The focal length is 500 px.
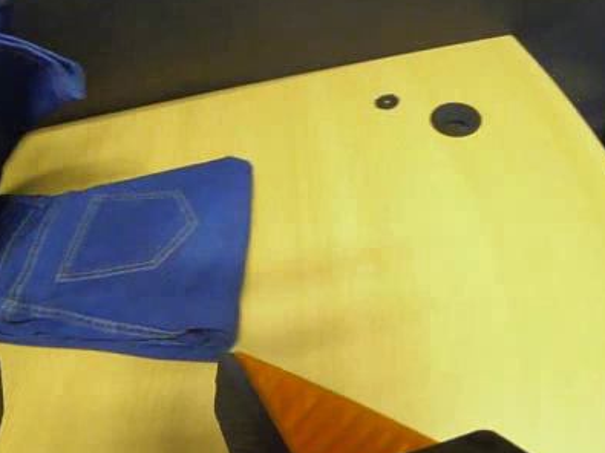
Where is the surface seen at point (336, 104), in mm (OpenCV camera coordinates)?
(42, -147, 530)

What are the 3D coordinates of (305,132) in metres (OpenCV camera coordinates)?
(0.006, -0.110, 0.511)

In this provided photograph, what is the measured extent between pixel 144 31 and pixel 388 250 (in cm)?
35.6

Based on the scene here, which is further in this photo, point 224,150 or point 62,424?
point 224,150

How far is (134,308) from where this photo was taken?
37.7cm

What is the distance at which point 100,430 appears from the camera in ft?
1.072

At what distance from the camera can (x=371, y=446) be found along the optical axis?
0.107 metres

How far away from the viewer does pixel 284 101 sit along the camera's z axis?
54.9 centimetres

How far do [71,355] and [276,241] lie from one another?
0.684ft

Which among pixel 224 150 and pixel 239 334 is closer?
pixel 239 334

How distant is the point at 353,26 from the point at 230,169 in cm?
23.8

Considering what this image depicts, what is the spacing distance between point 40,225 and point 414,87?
0.439 metres

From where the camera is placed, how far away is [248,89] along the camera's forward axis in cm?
58.3

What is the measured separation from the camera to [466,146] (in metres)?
0.462

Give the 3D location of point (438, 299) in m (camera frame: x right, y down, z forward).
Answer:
(0.110, 0.064, 0.369)

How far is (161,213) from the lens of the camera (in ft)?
1.424

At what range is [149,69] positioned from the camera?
0.521 meters

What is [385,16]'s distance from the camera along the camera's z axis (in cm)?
51.1

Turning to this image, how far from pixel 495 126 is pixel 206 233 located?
315 millimetres

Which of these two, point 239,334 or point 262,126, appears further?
point 262,126

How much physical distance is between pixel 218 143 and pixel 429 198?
0.241 meters
